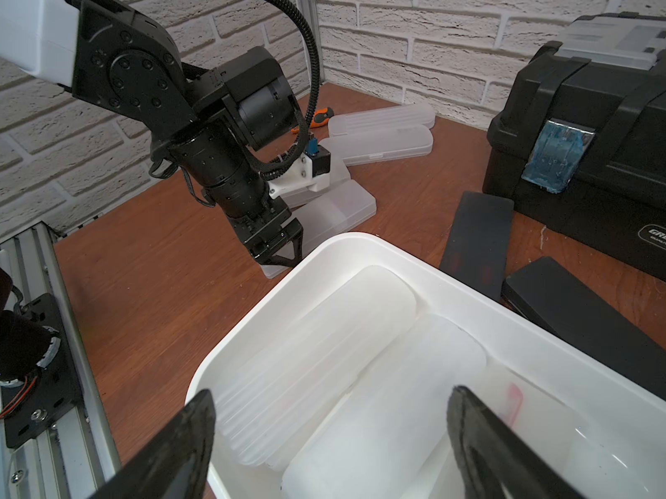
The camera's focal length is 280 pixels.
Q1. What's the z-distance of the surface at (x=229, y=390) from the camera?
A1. 27.7 centimetres

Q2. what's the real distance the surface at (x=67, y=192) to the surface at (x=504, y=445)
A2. 77.5 centimetres

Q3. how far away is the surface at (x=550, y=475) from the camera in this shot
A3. 6.3 centimetres

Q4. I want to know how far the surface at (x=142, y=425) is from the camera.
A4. 30.9 centimetres

